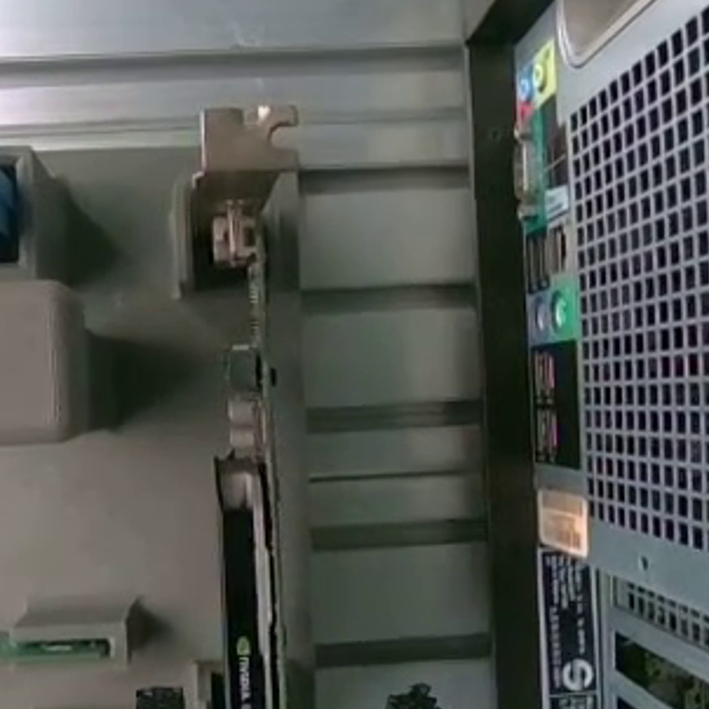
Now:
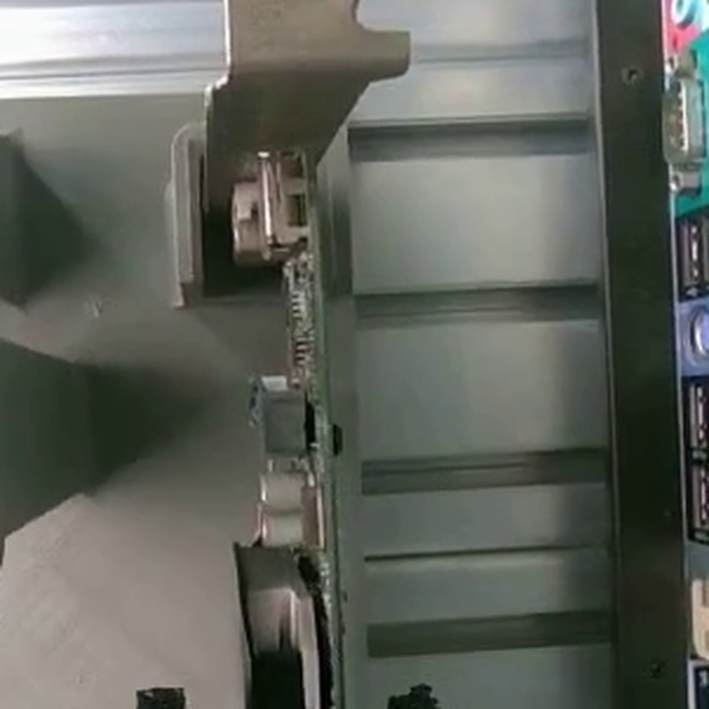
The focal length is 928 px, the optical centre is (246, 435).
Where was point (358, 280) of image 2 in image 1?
[303, 280]
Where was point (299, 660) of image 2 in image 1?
[251, 514]
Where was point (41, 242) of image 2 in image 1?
[79, 252]
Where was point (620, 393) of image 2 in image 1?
[488, 358]
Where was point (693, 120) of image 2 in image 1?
[531, 169]
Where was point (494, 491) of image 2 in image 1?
[403, 431]
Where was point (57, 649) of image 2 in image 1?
[90, 542]
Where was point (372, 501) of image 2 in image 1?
[314, 437]
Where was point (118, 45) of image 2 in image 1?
[133, 111]
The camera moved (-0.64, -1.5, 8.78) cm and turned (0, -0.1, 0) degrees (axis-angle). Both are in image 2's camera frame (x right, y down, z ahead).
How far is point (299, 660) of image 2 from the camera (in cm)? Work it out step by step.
In image 1: (251, 514)
Lens distortion: small
Without the rotation = (251, 514) rotated by (0, 0.1, 0) degrees = (253, 514)
Shift in y = 514 - 660 = -146 px
Pixels from centre = 514 - 435 = 79 px
Depth = (focal length * move down - pixels from centre * move ahead) / shift = (928 * (-1.5) - 79 * 8.78) / (-146) = (-1392 - 693.62) / (-146) = -2085.62 / (-146) = 14.3 cm
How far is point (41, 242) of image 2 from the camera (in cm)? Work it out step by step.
In image 1: (79, 252)
Lens distortion: small
Without the rotation = (79, 252) rotated by (0, 0.1, 0) degrees = (81, 252)
Shift in x = 81 - 41 = 40 px
Pixels from centre = 81 - 246 = -165 px
Depth = (focal length * move right - pixels from centre * move ahead) / shift = (928 * (-0.64) - (-165) * 8.78) / 40 = (-593.92 - (-1448.7)) / 40 = 854.78 / 40 = 21.4 cm
